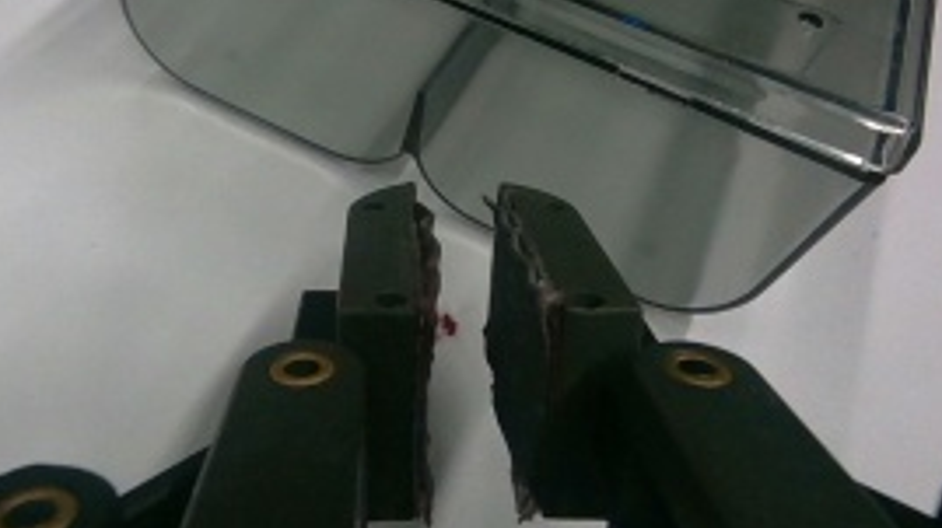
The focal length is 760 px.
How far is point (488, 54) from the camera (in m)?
0.108
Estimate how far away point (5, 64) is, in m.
0.150
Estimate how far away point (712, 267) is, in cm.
11.9
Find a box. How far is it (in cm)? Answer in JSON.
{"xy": [583, 1], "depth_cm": 10.1}
